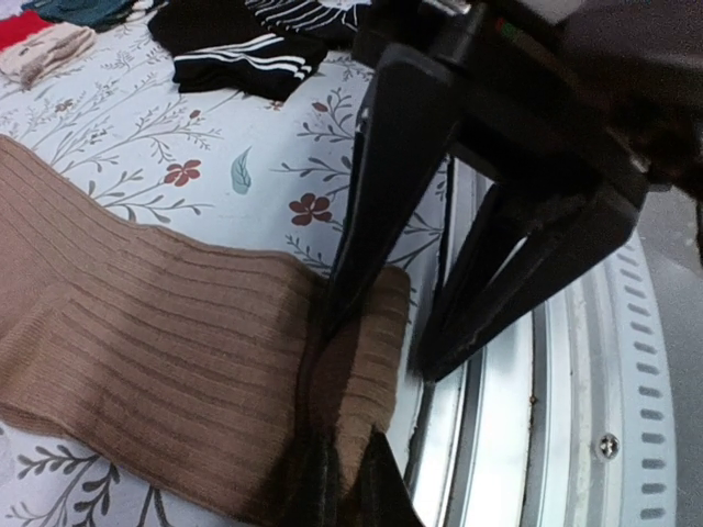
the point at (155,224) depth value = 13.1 centimetres.
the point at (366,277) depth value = 9.6 centimetres.
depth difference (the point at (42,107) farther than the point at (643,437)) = 6.5 centimetres.
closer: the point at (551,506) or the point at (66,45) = The point at (551,506).
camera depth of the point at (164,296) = 11.2 centimetres.
